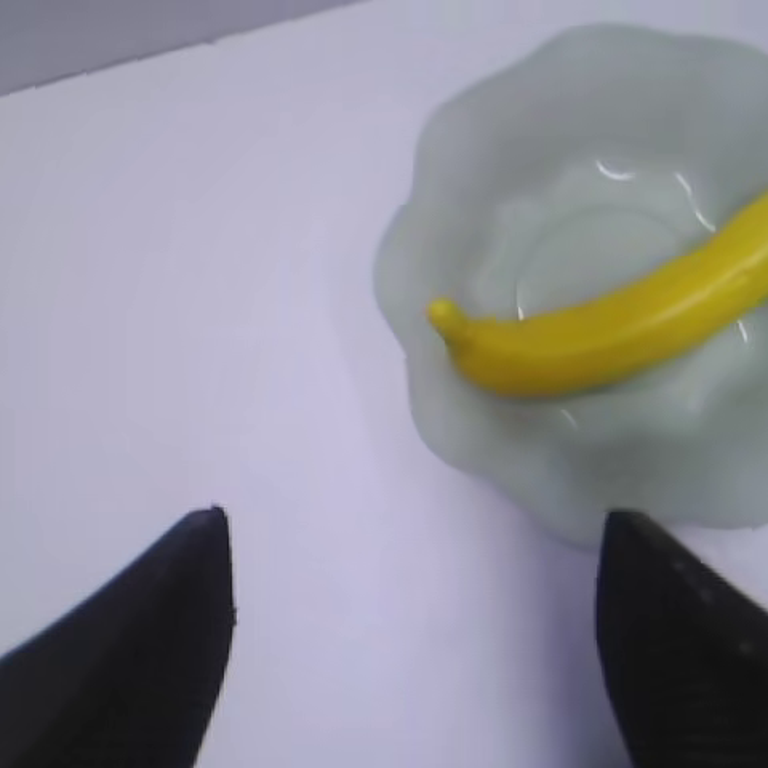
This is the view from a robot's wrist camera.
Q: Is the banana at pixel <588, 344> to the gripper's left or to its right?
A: In this image, the banana at pixel <588, 344> sits on the gripper's right.
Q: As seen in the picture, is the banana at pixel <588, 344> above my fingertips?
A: Yes.
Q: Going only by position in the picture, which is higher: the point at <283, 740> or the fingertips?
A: In the picture, the fingertips appear higher than the point at <283, 740>.
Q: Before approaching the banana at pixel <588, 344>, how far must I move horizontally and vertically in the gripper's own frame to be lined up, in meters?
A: To line the gripper up with the banana at pixel <588, 344> in its own frame, it should move 0.079m to the right and 0.042m down.
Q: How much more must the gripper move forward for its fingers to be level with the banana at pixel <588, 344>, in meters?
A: Only counting the approach direction, the banana at pixel <588, 344> is forward of the fingertip plane by 0.219m.
